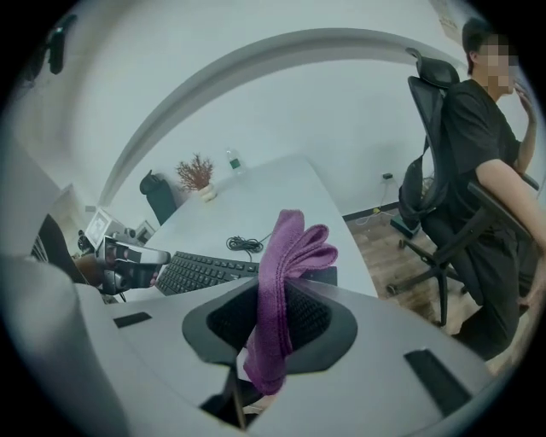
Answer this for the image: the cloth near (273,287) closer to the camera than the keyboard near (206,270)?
Yes.
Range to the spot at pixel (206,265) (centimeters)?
25.9 centimeters.
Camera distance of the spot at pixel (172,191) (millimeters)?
1078 millimeters.
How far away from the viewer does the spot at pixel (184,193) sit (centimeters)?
108.2 centimeters.
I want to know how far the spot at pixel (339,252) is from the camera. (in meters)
0.199 meters.
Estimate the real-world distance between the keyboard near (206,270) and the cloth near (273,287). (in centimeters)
21.5 centimeters.
